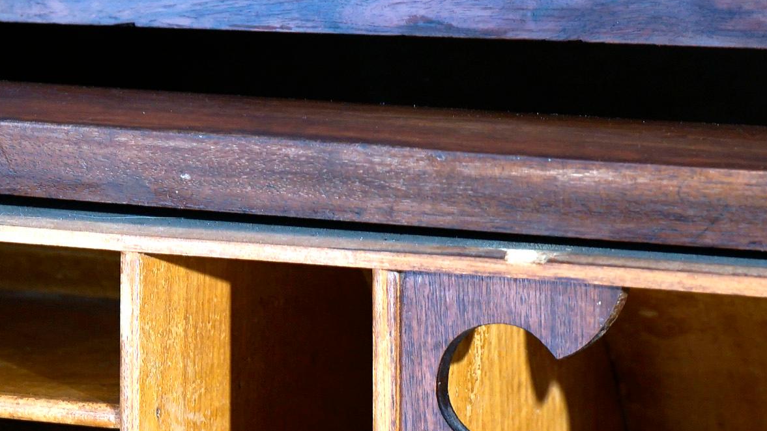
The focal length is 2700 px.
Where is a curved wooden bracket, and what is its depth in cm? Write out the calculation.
Position in the image: (444, 332)
Endpoints: (397, 420), (575, 280)
Span in the image = sqrt((575 - 397)^2 + (420 - 280)^2) = 226 px
Actual span: about 7.5 cm
Depth = focal length * actual span / span in the image = 2700 * 7.5 / 226 = 89.6 cm
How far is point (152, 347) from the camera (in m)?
0.950
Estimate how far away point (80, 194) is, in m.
0.927
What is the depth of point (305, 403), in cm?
105.2
